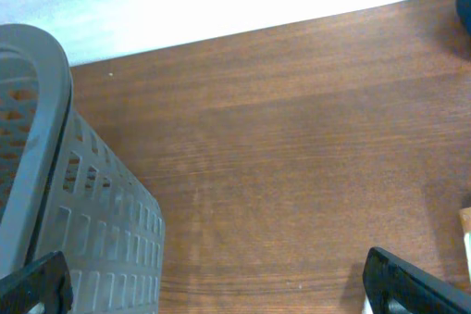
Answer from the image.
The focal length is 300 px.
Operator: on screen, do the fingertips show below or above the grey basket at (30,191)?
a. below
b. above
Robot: a
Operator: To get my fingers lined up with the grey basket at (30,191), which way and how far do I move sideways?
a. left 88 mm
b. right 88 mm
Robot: a
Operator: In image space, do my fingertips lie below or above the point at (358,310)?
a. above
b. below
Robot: a
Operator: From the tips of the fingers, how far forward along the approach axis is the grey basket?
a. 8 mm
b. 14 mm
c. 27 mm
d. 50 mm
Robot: d
